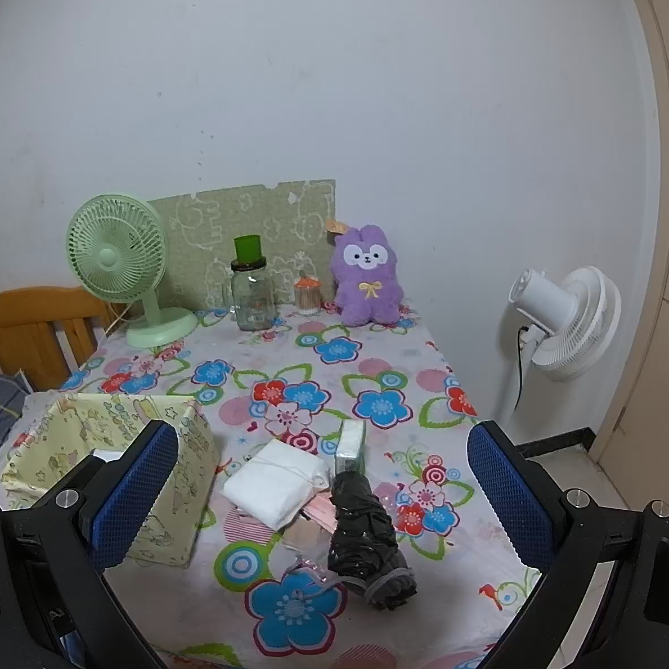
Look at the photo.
**Does moving the pale fabric storage box at [80, 422] to where the green desk fan at [115, 237] is mean moving it farther from the camera or closer to the camera?**
Farther

**The pale fabric storage box at [80, 422] doesn't move, so does the purple plush rabbit at [371, 292] have to travel farther from the camera or closer to the camera to get to it?**
Closer

**Does the pale fabric storage box at [80, 422] have to shift right or left so it's in the horizontal middle of the photo?**
Right

